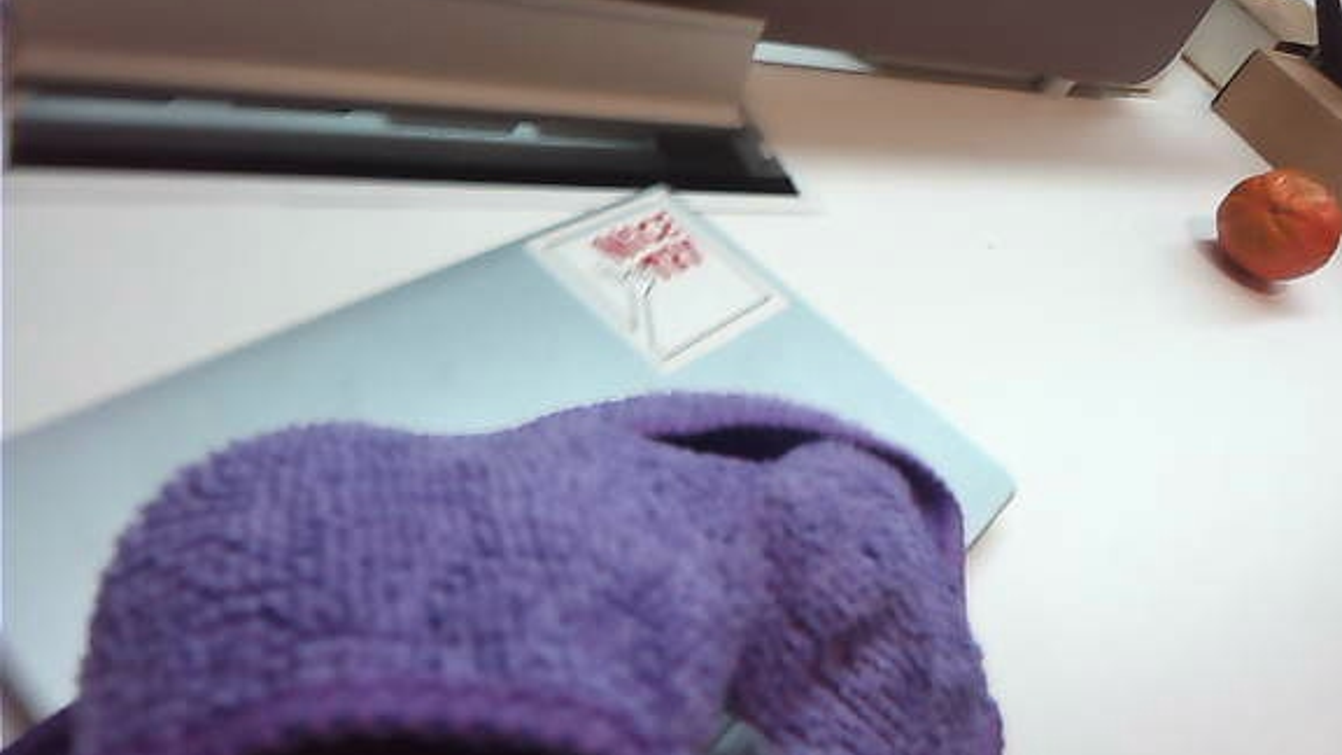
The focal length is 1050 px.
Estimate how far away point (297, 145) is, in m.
0.486
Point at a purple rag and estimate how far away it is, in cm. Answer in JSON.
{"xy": [539, 639], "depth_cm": 9.0}
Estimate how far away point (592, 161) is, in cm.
56.2
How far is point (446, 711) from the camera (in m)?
0.084
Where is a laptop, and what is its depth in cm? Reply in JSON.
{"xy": [446, 369], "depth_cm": 39.1}
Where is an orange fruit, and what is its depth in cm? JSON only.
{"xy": [1280, 222], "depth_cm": 70.7}
